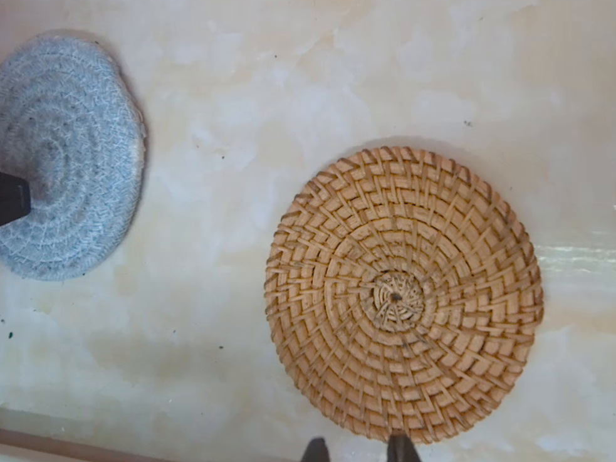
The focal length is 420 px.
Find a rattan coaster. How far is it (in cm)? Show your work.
Pixel: (403, 290)
Edge pixels: (351, 430), (451, 160)
Size in pixels = sqrt((451 - 351)^2 + (430 - 160)^2) = 288 px
Real size ≈ 10.7 cm
Depth = focal length * real size / size in pixels = 420 * 10.7 / 288 = 15.6 cm
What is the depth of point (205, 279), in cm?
18.7
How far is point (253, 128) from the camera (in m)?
0.182
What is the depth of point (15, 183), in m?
0.184
